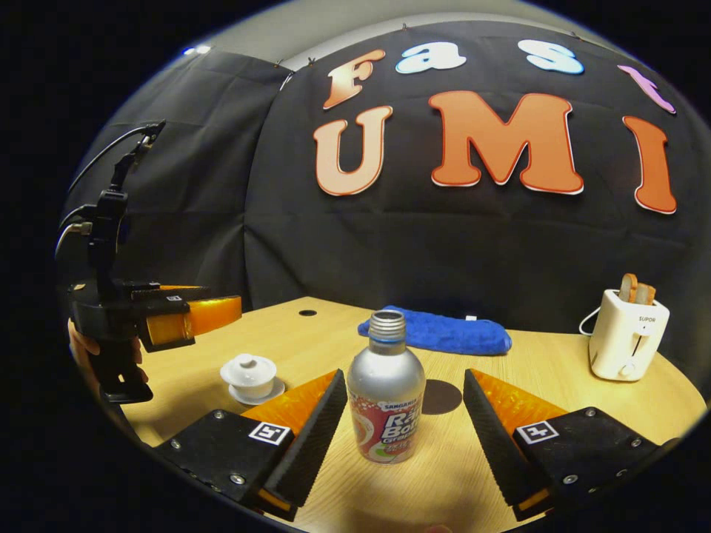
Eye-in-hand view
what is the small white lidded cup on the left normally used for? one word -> drinking
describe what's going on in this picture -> a gripper is positioned around a silver bottle on a wooden table, with a lidded cup, a blue cloth and a toaster nearby, a second gripper on the left, and big letters on a black backdrop.
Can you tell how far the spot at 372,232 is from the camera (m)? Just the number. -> 0.592
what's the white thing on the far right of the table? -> a toaster with bread in it
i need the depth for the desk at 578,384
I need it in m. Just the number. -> 0.187
